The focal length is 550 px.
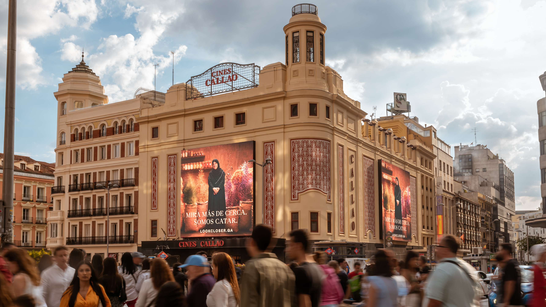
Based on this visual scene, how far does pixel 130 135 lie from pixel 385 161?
84.2ft

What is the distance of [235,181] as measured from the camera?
45.9 m

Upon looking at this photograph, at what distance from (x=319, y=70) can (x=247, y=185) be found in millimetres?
11146

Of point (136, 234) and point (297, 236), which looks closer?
point (297, 236)

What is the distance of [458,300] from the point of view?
593cm

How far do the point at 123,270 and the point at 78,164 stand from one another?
165ft

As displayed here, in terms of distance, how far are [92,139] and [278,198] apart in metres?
23.2

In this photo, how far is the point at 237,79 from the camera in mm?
48206

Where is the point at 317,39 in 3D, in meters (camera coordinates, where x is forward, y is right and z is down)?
(46.04, 3.65, -9.49)

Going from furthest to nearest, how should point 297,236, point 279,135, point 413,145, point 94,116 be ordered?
point 413,145
point 94,116
point 279,135
point 297,236

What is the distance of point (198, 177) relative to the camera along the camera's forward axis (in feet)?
157

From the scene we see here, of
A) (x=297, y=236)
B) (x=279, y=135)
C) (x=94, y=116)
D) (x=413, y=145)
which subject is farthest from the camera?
(x=413, y=145)

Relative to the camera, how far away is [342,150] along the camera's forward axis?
155ft

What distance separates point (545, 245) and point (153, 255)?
41413 millimetres

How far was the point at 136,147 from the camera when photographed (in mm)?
53812

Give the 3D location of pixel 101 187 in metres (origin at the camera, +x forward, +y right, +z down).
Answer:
(54.56, -16.83, 3.36)

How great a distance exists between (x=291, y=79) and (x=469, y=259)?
1088 inches

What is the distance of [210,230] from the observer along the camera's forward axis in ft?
153

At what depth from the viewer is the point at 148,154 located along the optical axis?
52.0 meters

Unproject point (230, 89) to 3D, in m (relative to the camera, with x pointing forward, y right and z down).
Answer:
(48.61, -3.75, -5.61)

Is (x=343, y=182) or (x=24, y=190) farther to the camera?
(x=24, y=190)

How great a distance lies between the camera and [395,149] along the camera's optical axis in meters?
62.3

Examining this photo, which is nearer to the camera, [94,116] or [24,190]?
[94,116]
